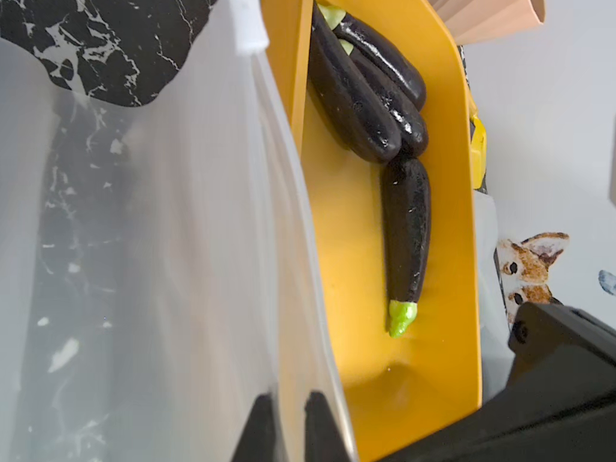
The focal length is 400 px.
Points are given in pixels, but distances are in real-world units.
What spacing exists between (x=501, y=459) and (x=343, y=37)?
0.31 meters

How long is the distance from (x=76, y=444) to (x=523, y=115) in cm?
66.9

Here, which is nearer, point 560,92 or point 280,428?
point 280,428

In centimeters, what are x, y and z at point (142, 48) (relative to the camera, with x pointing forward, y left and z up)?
(21.6, 9.4, 9.7)

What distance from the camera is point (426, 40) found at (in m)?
0.38

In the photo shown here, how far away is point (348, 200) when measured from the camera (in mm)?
351

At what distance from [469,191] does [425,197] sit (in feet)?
0.14

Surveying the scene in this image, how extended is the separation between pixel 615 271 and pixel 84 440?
672 mm

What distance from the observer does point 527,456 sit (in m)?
0.10

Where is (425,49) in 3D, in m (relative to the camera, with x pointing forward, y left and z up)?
(0.391, -0.117, 0.171)

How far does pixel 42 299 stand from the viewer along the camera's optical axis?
17.6 centimetres

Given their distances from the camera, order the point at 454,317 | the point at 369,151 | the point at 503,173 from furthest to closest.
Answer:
the point at 503,173
the point at 454,317
the point at 369,151

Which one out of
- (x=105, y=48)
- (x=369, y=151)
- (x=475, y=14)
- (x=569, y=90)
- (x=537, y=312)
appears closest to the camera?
(x=537, y=312)

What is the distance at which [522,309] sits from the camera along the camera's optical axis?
14.4 centimetres

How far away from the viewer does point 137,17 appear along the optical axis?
0.21 m

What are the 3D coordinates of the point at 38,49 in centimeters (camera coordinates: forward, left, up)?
(17.6, 12.7, 8.0)

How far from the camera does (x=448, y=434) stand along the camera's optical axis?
0.11 metres

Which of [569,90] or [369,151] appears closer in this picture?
[369,151]

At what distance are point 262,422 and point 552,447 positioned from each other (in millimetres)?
65

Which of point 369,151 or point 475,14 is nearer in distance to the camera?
point 369,151

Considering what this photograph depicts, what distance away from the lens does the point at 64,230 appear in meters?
0.18

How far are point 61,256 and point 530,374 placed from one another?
0.19 m

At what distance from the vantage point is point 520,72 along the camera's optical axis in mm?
613
